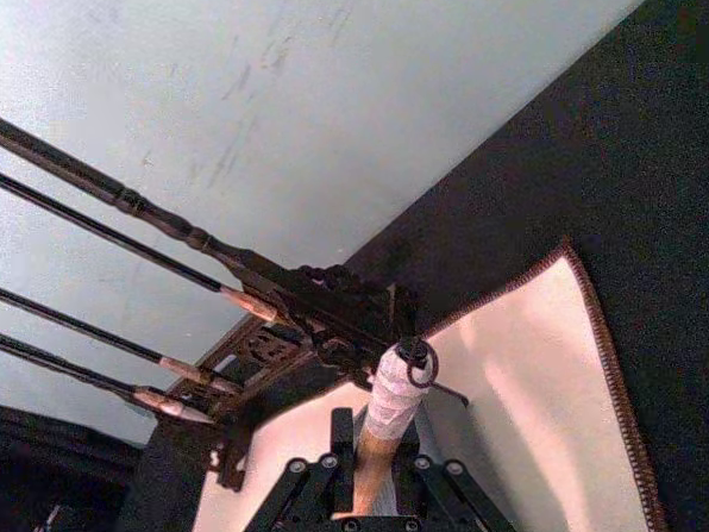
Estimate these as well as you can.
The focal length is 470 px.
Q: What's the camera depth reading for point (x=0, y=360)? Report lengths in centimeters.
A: Around 77.3cm.
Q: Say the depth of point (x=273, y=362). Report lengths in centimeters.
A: I'd say 35.9cm.
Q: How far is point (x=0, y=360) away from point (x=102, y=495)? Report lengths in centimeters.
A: The distance is about 38.5cm.
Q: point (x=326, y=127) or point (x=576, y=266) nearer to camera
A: Going with point (x=576, y=266).
